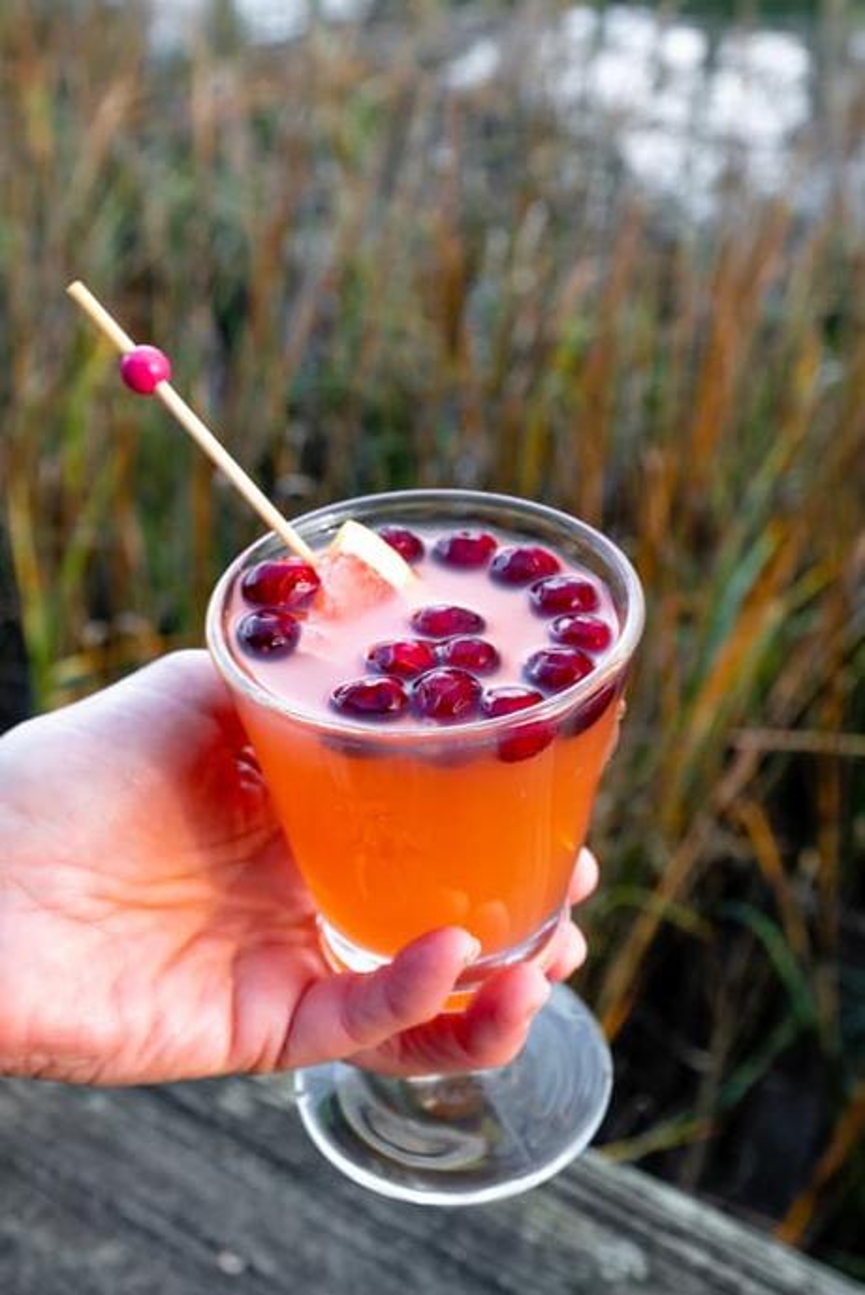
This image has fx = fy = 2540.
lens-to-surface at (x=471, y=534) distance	540 mm.
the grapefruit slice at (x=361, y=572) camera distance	517 mm.
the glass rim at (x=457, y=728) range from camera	476 mm.
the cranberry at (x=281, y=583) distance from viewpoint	521 mm.
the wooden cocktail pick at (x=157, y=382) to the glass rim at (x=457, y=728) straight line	91 mm.
